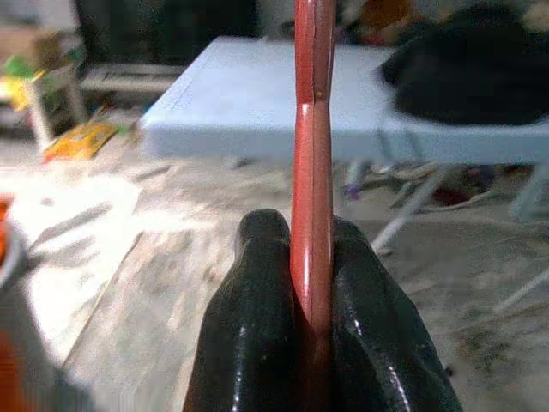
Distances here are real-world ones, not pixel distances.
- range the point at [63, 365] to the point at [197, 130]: 84.2 centimeters.
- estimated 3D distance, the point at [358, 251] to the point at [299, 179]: 2.0 centimeters.
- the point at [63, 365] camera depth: 90.1 centimeters.
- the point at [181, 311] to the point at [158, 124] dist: 80.2 centimeters.
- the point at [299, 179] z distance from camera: 7.7 centimeters.
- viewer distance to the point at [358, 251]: 7.0 centimeters.
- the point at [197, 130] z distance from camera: 40.9 centimeters.
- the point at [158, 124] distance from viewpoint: 40.2 centimeters.
